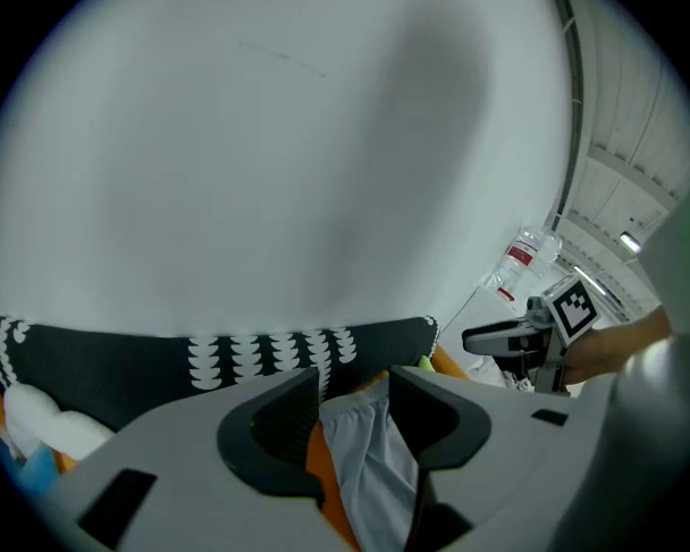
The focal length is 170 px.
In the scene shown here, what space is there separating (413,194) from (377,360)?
1.270 ft

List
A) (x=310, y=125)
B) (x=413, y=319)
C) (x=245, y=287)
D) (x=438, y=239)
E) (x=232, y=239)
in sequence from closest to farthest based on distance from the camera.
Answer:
(x=310, y=125) < (x=232, y=239) < (x=245, y=287) < (x=438, y=239) < (x=413, y=319)

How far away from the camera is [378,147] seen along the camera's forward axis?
194 millimetres

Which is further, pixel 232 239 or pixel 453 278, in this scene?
pixel 453 278

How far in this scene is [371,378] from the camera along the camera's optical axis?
409 mm

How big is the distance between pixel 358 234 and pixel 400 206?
0.286ft

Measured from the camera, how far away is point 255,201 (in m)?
0.172

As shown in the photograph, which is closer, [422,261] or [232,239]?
[232,239]

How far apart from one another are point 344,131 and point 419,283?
0.395 metres

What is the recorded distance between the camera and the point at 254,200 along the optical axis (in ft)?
0.560

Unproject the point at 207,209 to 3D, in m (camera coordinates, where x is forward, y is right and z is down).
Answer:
(0.150, -0.148, -0.072)

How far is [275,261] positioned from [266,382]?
17.2 cm

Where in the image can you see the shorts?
(369,460)

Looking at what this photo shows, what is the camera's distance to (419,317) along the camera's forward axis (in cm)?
57.7

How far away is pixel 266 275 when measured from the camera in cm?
23.0

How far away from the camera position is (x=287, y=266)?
238mm

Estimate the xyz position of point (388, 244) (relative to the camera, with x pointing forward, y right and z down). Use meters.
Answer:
(0.305, 0.080, -0.058)

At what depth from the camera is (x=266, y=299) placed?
0.825 ft
